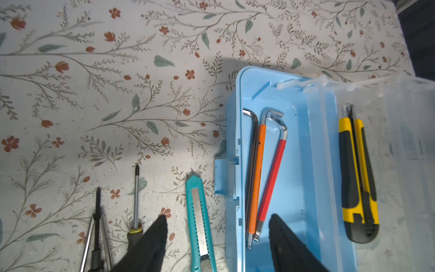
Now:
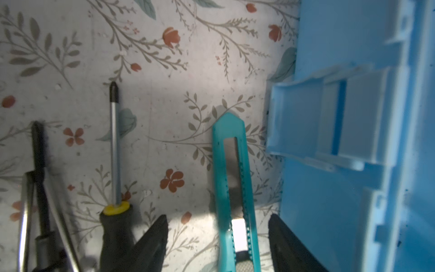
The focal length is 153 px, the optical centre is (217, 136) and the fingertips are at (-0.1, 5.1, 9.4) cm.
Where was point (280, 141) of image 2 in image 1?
[221, 187]
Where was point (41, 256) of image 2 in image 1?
[94, 261]
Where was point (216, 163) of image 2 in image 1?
[188, 202]
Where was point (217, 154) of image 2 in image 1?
[188, 197]
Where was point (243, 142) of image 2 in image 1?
[202, 189]
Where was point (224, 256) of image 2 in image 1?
[193, 258]
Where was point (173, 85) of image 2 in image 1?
[165, 163]
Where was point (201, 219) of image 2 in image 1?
[180, 237]
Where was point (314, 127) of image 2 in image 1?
[229, 182]
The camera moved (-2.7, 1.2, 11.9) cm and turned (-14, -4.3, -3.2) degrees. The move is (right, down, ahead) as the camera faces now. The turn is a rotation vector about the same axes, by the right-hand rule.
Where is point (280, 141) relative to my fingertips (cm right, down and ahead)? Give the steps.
Same point in image 1: (221, 187)
Lens distortion: small
With the camera's turn undone = (221, 187) rotated by (14, 4.3, 3.2) degrees = (230, 148)
Shift in x = 230 - 280 = -50 px
Pixels from centre = 230 - 217 = 13 px
Depth = (focal length × move right - pixels from centre × move ahead) / shift = (153 × (-2.7) - 13 × 11.9) / (-50) = (-413.1 - 154.7) / (-50) = -567.8 / (-50) = 11.4 cm
Right of the camera = (x - centre x) × depth / focal length = (280 - 217) × 11.4 / 153 = 4.7 cm
Down from the camera = (y - centre y) × depth / focal length = (141 - 136) × 11.4 / 153 = 0.4 cm
From the fingertips = (right, down, depth) - fingertips = (4.7, 0.4, 11.4) - (-0.1, 5.1, 9.4) = (4.8, -4.7, 2.0) cm
Between the fingers? no
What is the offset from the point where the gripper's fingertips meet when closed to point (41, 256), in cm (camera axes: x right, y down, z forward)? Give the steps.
Same point in image 1: (94, 261)
Lens distortion: small
With the camera's turn undone = (94, 261) rotated by (14, 4.3, 3.2) degrees = (122, 199)
Shift in x = 122 - 41 = 81 px
Pixels from centre = 122 - 217 = -95 px
Depth = (focal length × move right - pixels from centre × move ahead) / shift = (153 × (-2.7) - (-95) × 11.9) / 81 = (-413.1 - (-1130.5)) / 81 = 717.4 / 81 = 8.9 cm
Right of the camera ≈ -10.4 cm
Down from the camera ≈ 6.5 cm
From the fingertips = (right, down, depth) - fingertips = (-10.4, 6.5, 8.9) - (-0.1, 5.1, 9.4) = (-10.3, 1.4, -0.5) cm
Between the fingers? no
